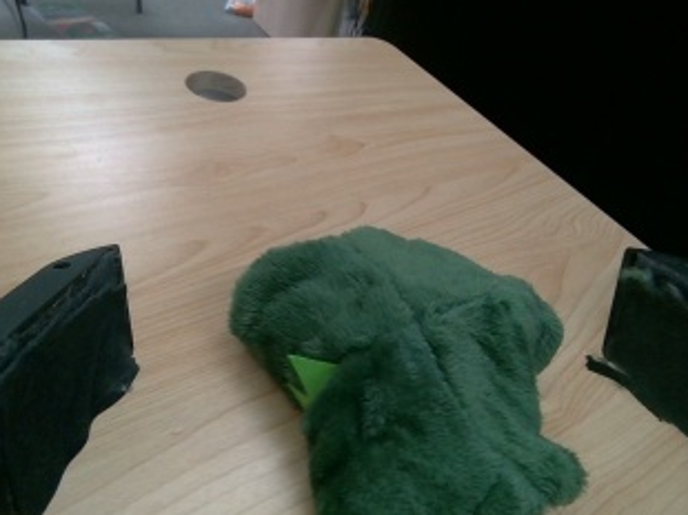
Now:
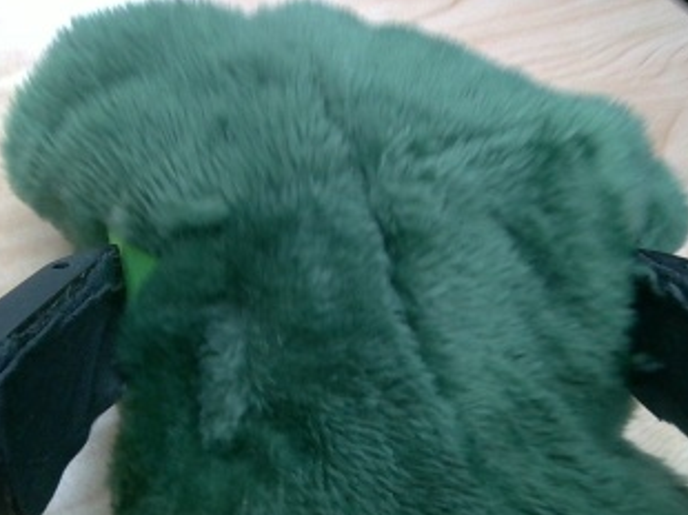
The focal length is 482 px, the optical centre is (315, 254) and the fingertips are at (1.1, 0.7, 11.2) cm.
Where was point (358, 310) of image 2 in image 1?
[427, 377]
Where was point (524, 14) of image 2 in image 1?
[468, 197]
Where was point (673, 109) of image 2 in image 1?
[565, 255]
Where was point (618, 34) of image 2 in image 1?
[527, 206]
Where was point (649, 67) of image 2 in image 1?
[548, 228]
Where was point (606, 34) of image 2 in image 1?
[520, 207]
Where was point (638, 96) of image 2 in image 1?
[543, 248]
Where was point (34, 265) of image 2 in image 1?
[229, 370]
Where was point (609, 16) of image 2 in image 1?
[520, 194]
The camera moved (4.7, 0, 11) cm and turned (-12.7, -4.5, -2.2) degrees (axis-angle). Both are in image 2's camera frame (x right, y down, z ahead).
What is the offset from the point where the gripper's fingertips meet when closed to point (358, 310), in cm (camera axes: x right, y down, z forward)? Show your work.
Match in image 1: (427, 377)
Lens distortion: small
Without the rotation = (427, 377) rotated by (12.7, 4.5, 2.2) degrees = (461, 274)
Parallax in x = 461 - 358 = 103 px
Pixels from centre = 461 - 315 = 146 px
Depth = (focal length · move right - pixels from centre · move ahead) / parallax = (482 · 4.7 - 146 · 11) / 103 = (2265.4 - 1606) / 103 = 659.4 / 103 = 6.4 cm
Right of the camera = (x - centre x) · depth / focal length = (358 - 315) · 6.4 / 482 = 0.6 cm
Down from the camera = (y - centre y) · depth / focal length = (310 - 254) · 6.4 / 482 = 0.7 cm
Offset = (right, down, depth) - fingertips = (0.6, 0.7, 6.4) - (1.1, 0.7, 11.2) = (-0.5, 0.0, -4.8) cm
Is that point where the fingertips would close? maybe
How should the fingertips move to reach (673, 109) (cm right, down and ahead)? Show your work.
Match in image 1: (565, 255)
Lens distortion: small
Without the rotation = (565, 255) rotated by (12.7, 4.5, 2.2) degrees = (624, 155)
Parallax in x = 624 - 673 = -49 px
Pixels from centre = 624 - 315 = 309 px
Depth = (focal length · move right - pixels from centre · move ahead) / parallax = (482 · 4.7 - 309 · 11) / (-49) = (2265.4 - 3399) / (-49) = -1133.6 / (-49) = 23.1 cm
Right of the camera ≈ 17.4 cm
Down from the camera ≈ -7.0 cm
Offset = (right, down, depth) - fingertips = (17.4, -7.0, 23.1) - (1.1, 0.7, 11.2) = (16.3, -7.7, 11.9) cm
Is that point where the fingertips would close? no
